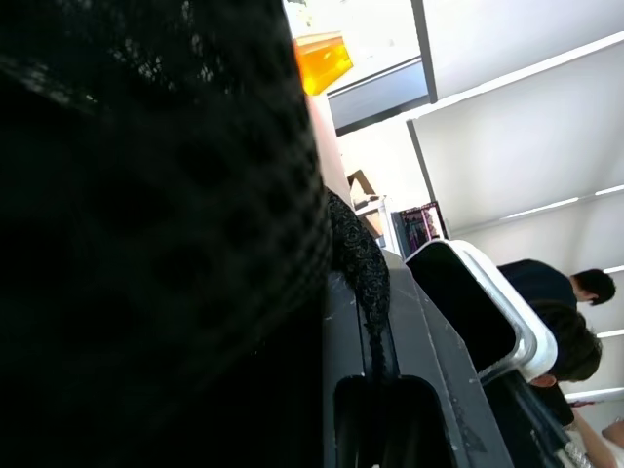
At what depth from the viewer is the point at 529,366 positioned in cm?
10.0

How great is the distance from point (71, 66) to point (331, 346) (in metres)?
0.052

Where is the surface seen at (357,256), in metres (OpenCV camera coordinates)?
(0.009, 0.004, 0.075)

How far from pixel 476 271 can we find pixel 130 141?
94mm

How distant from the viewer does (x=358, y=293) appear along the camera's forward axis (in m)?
0.070

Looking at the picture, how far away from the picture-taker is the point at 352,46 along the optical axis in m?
0.570

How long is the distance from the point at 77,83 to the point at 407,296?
0.201 feet

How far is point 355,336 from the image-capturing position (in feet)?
0.209

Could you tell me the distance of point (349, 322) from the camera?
2.60 inches

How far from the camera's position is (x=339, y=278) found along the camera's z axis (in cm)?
7.5

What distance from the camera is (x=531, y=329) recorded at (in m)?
0.103

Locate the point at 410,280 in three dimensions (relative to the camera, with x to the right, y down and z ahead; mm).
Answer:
(21, 9, 81)

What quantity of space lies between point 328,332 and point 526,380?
0.239 feet

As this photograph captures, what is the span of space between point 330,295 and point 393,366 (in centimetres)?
1.7

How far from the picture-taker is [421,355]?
0.061 m

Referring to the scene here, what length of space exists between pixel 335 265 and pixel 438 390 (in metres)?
0.030

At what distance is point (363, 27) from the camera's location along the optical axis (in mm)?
551

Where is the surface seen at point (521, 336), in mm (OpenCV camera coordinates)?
(57, 28, 105)
